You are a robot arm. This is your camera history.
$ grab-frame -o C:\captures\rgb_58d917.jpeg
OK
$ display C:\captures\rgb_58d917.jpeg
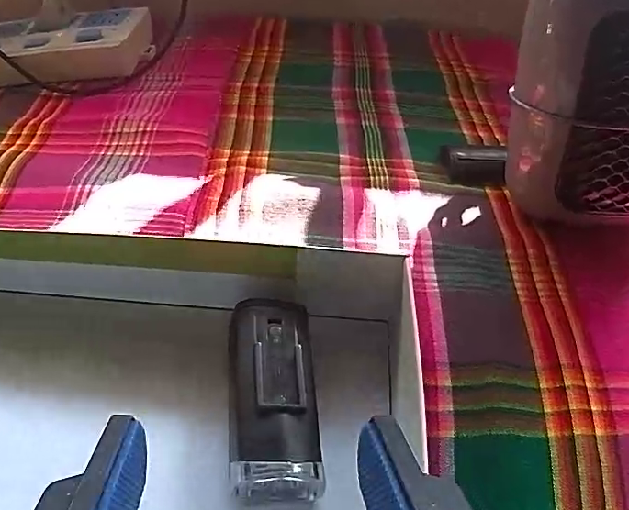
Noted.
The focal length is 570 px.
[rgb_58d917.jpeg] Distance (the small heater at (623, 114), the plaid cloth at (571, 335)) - 97 millimetres.
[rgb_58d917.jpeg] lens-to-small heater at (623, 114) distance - 212 millimetres.
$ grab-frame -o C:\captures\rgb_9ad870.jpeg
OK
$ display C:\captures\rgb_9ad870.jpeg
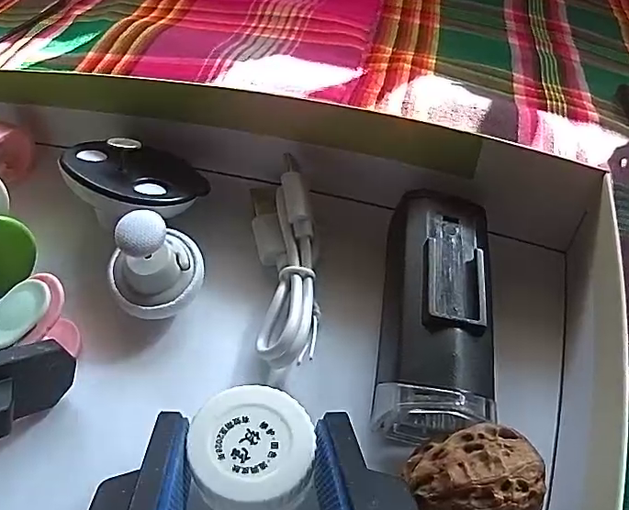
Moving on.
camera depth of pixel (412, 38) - 259 millimetres.
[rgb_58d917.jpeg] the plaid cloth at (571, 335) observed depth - 216 millimetres.
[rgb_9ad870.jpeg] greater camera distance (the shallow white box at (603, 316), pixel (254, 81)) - Pixel (254, 81).
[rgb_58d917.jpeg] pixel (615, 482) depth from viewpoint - 169 millimetres.
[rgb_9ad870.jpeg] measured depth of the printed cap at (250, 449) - 108 millimetres.
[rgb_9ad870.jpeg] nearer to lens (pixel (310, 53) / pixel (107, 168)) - Pixel (107, 168).
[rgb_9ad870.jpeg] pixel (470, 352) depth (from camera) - 121 millimetres.
